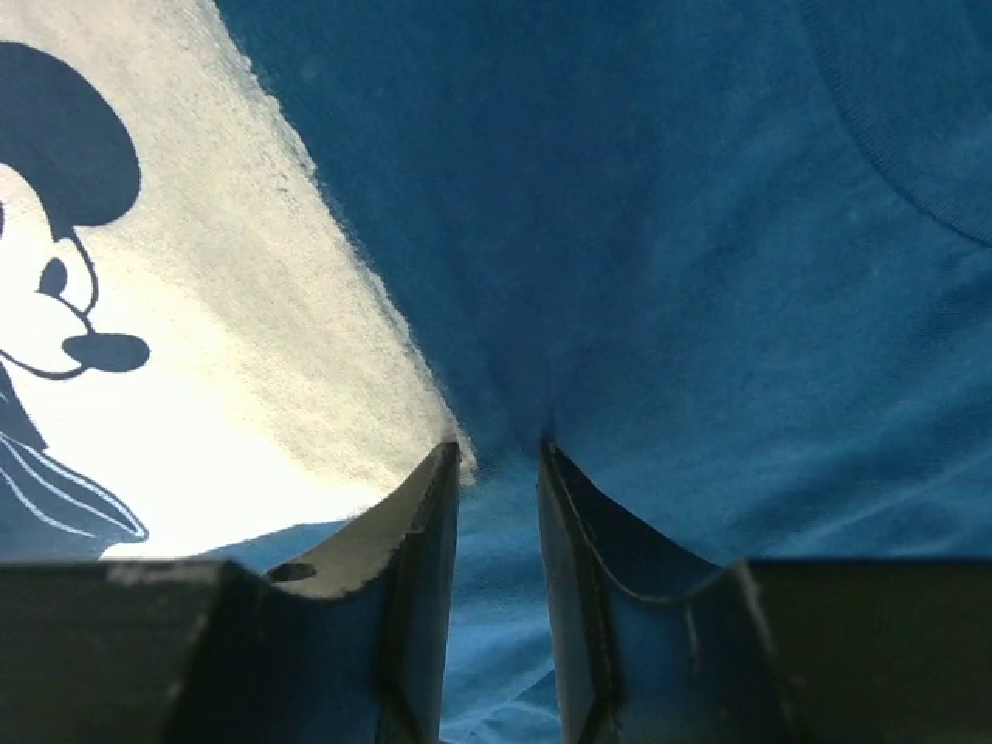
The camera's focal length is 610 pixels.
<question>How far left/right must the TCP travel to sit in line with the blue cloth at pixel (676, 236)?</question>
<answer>3.6 centimetres right</answer>
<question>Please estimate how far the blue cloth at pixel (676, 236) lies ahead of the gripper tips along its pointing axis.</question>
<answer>around 1.7 centimetres</answer>
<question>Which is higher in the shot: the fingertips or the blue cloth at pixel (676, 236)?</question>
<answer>the blue cloth at pixel (676, 236)</answer>
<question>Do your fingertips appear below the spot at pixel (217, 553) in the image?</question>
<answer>no</answer>
